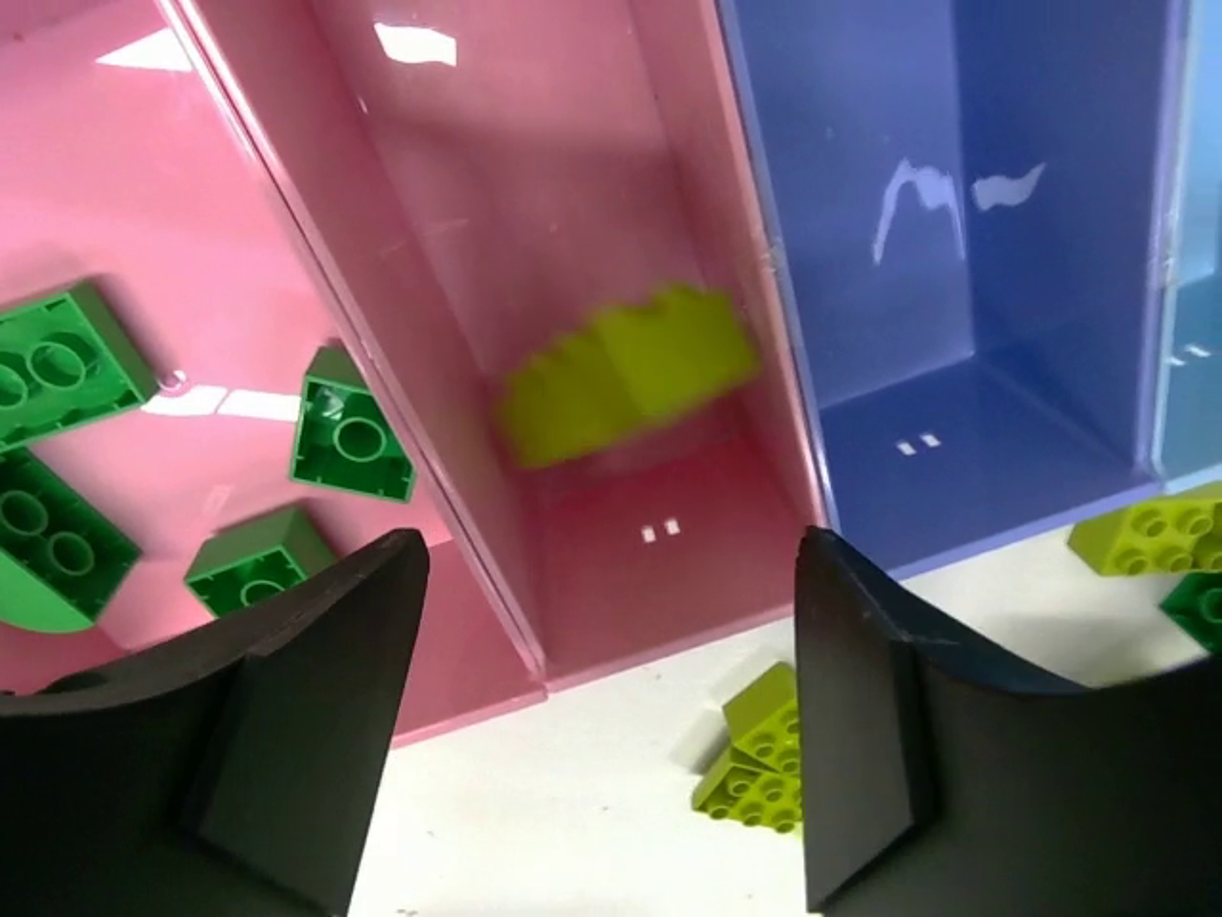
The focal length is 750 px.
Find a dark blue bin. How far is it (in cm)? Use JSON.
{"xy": [955, 289], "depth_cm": 21.5}
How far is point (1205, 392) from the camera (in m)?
0.186
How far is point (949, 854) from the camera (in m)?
0.073
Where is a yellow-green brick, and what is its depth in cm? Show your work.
Pixel: (627, 373)
Endpoints: (652, 297), (707, 401)
Apparent size = sqrt((707 - 652)^2 + (401 - 297)^2) = 118 px
Physical size: about 2.7 cm
Depth = focal length * physical size / apparent size = 750 * 2.7 / 118 = 17.2 cm
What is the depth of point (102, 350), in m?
0.186
